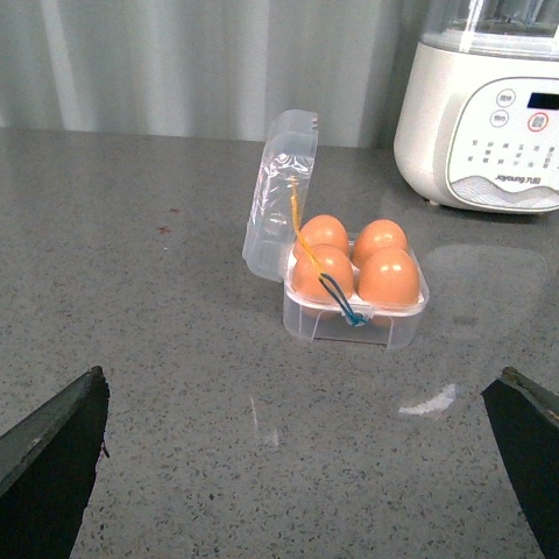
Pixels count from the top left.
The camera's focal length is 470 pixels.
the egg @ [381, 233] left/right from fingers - right by 3.3 in
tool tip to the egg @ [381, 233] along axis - 9.3 in
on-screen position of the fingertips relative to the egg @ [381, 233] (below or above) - below
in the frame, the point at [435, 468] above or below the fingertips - below
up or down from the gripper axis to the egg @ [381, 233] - down
